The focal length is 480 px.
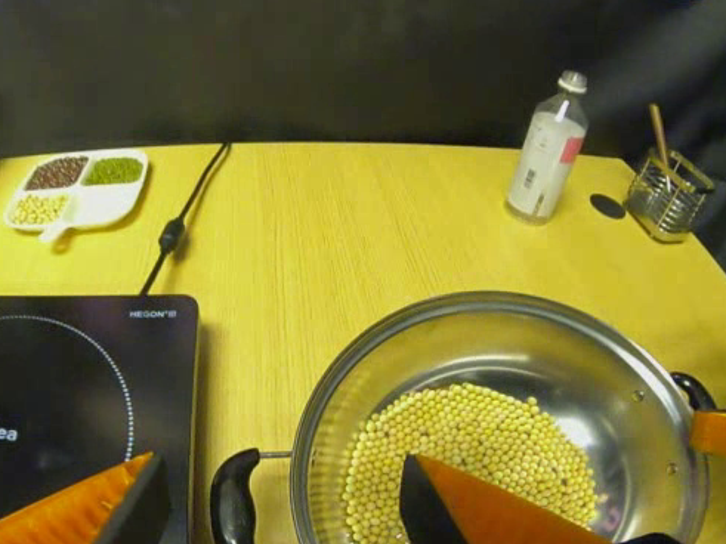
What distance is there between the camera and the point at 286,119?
1.854 feet

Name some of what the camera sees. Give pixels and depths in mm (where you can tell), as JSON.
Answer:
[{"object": "black induction cooktop", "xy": [6, 423], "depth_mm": 211}, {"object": "steel pot", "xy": [524, 342], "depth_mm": 324}, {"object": "clear bottle", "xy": [549, 151]}, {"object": "wire holder", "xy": [667, 194]}]

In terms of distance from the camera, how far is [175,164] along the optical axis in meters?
0.530

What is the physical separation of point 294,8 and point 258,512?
54.4cm

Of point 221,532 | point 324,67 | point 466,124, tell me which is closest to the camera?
point 221,532

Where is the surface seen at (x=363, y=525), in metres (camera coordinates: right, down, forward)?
(0.006, 0.167, 0.239)

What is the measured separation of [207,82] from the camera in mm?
505

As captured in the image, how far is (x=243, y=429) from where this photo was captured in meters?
0.299

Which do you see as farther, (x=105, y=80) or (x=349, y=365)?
(x=105, y=80)

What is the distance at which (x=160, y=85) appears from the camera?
19.44 inches

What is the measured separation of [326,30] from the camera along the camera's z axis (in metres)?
0.479

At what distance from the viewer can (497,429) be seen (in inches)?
12.15

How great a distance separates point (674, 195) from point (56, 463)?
26.90 inches

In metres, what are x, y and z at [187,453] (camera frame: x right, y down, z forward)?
(-0.093, 0.114, 0.229)

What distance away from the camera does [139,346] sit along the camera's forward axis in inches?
10.95

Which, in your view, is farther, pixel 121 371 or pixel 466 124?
pixel 466 124

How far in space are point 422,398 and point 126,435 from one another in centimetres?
19.5

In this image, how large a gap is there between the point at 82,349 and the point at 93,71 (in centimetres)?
41.4
